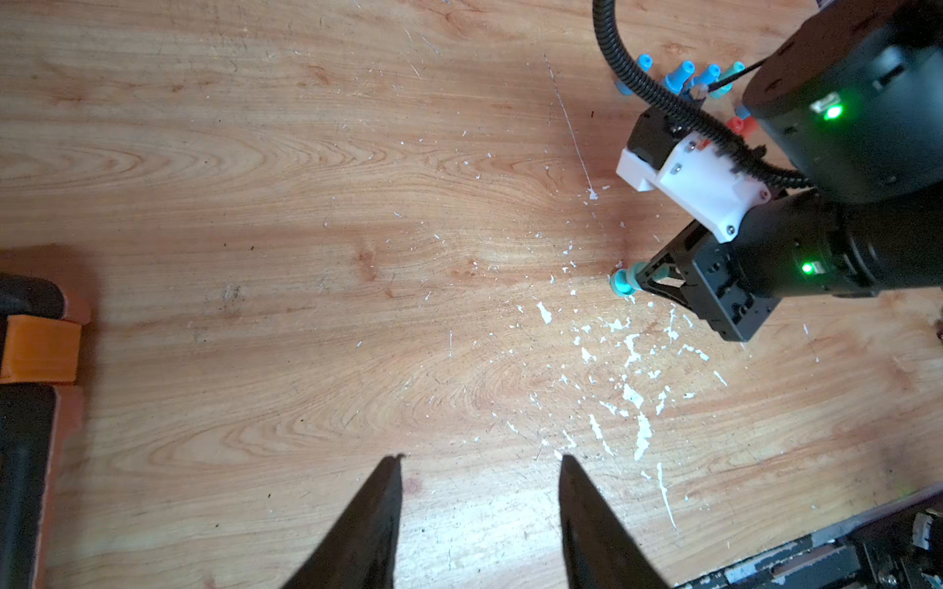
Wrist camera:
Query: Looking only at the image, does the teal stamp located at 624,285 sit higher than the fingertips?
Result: yes
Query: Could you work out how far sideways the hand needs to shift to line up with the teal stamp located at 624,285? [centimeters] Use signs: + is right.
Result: +15
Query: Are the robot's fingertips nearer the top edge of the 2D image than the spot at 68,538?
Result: yes
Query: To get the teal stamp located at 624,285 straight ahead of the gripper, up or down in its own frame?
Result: down
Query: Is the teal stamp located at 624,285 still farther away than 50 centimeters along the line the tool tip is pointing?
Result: no
